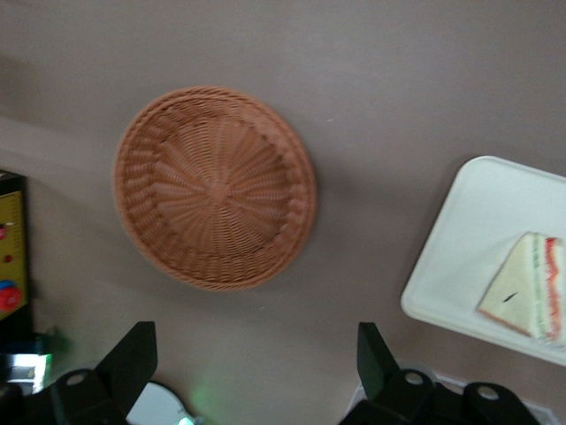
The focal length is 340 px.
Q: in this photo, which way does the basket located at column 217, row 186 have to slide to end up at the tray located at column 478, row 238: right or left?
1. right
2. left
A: 1
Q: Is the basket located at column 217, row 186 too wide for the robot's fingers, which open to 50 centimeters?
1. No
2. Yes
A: 1
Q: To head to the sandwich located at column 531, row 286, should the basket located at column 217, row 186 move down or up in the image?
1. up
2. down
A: 2
